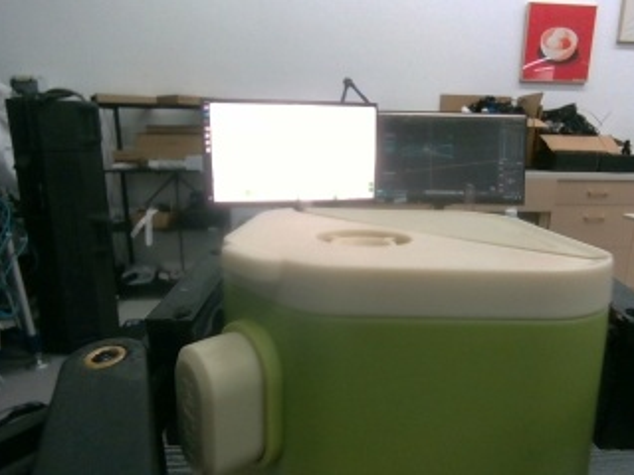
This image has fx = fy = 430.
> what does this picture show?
a green container with a cream top sits close to the camera in a cluttered workroom, with two monitors and shelving behind it.
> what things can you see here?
there's a green container with a cream top, two monitors, a framed red picture, shelves, cardboard boxes and some drawers.
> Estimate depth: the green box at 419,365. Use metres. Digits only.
0.06
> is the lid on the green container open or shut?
the lid is shut.
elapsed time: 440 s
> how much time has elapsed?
440 seconds have elapsed.
